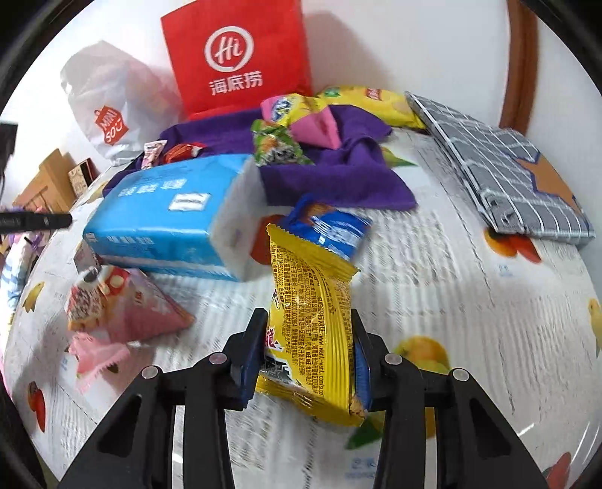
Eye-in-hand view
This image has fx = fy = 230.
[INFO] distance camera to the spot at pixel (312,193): 19 centimeters
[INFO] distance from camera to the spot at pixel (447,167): 24 centimeters
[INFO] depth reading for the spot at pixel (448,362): 11 centimeters
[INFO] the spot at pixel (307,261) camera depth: 9 centimeters
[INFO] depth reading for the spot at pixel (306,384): 8 centimeters
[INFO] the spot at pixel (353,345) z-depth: 9 centimeters
